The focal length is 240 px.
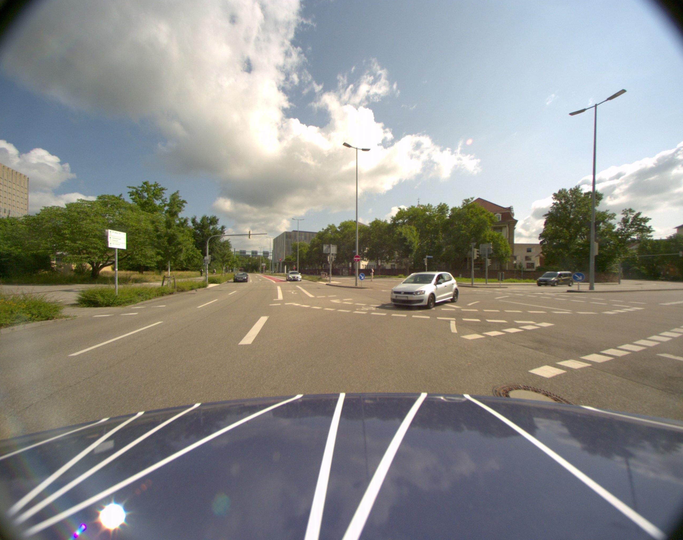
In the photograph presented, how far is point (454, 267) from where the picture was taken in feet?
232

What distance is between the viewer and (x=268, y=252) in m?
73.7

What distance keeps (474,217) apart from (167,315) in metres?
57.9

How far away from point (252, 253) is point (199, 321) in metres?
67.4

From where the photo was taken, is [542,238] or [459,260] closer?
[459,260]

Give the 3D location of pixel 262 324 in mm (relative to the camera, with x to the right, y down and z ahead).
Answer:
(-2439, 1693, 7476)

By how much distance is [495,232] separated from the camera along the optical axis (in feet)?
194

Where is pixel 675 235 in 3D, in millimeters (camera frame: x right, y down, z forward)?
(108870, -11315, 78020)

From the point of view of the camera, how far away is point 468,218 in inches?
2121

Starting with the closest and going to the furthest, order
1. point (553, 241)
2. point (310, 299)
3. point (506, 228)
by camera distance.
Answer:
point (310, 299) → point (506, 228) → point (553, 241)

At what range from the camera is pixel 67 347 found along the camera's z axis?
5.50 meters

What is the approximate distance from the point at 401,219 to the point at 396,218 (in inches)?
84.8

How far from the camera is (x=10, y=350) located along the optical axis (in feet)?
17.5

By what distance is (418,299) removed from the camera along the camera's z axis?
30.7ft

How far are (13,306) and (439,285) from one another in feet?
46.5

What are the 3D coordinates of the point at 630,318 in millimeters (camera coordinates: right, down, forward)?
(9337, 1571, 7715)

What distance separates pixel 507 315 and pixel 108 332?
12.5m

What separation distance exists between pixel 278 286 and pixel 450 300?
17.5m

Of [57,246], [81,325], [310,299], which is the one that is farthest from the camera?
[57,246]

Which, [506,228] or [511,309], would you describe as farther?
[506,228]

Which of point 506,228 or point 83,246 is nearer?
point 83,246

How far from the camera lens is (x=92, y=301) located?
33.5 ft

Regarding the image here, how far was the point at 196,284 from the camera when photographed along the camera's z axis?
64.8 feet
